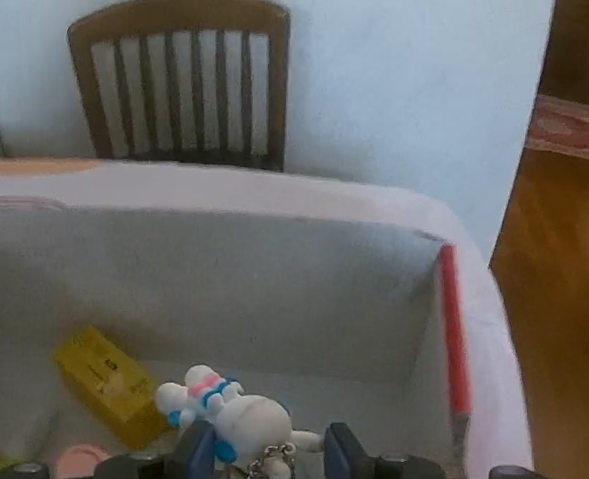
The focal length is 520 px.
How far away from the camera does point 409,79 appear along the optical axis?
1080 mm

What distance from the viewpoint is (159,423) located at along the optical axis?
0.266 meters

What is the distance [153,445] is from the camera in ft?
0.868

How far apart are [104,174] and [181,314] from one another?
0.258 meters

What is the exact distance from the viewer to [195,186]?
0.468 metres

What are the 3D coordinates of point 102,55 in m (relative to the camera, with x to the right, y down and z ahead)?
(-0.404, -0.408, 1.046)

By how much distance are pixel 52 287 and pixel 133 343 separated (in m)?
0.060

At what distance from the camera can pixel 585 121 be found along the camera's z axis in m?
2.411

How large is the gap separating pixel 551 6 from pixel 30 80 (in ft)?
3.893

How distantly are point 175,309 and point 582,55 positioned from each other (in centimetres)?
284.2

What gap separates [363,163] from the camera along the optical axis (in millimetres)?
1219

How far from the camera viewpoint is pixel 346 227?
245mm

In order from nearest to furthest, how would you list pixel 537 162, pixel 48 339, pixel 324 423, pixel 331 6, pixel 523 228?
pixel 324 423, pixel 48 339, pixel 331 6, pixel 523 228, pixel 537 162

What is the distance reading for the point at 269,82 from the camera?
1074 mm

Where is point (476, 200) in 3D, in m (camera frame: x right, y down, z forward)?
(0.447, -0.104, 1.252)

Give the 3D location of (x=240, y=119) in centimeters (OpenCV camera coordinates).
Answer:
(-11.7, -26.9, 115.8)

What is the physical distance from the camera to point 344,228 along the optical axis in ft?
0.803

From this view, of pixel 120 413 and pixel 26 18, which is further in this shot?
pixel 26 18

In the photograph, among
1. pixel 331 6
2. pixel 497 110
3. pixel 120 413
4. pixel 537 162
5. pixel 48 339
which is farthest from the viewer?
pixel 537 162

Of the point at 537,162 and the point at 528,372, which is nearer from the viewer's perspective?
the point at 528,372

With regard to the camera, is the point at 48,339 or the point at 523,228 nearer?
the point at 48,339

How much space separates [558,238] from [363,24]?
1136mm

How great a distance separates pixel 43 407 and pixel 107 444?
0.172 feet
